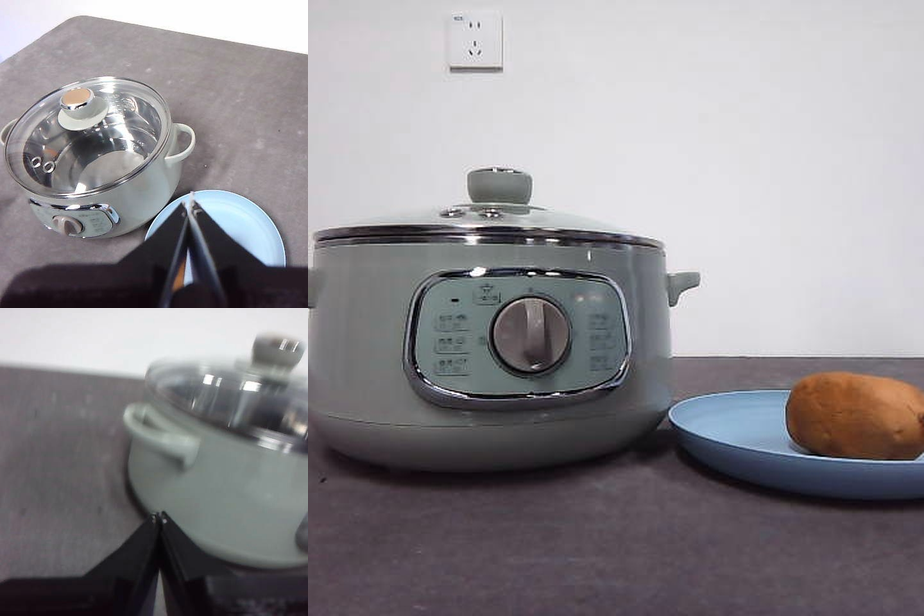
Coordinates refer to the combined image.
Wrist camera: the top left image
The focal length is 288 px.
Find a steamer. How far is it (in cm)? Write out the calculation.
Position in the image: (142, 189)
Edges: (30, 207), (167, 105)
Span in the image = sqrt((167 - 30)^2 + (207 - 105)^2) = 171 px
Real span: about 24.2 cm
Depth = focal length * real span / span in the image = 288 * 24.2 / 171 = 40.8 cm
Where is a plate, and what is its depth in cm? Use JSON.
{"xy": [251, 225], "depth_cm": 44.5}
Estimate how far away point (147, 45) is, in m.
0.833
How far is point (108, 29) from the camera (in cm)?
91.8
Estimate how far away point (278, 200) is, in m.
0.477
